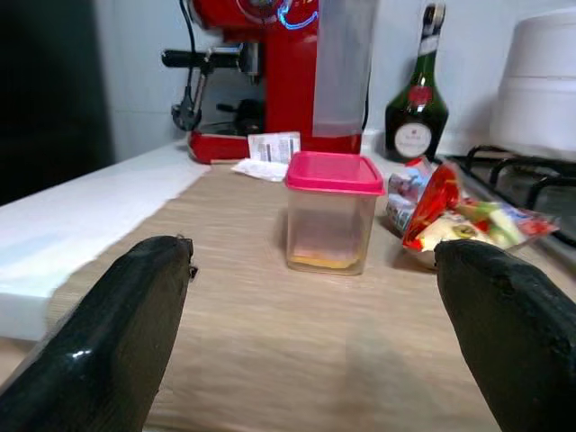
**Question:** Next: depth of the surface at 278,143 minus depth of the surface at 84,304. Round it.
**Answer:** It's 44 centimetres farther away.

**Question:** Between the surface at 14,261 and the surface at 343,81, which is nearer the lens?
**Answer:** Going with the surface at 14,261.

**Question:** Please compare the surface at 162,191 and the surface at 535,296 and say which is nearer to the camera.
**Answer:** The surface at 535,296 is nearer the lens.

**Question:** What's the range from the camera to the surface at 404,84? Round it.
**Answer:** Approximately 66 centimetres.

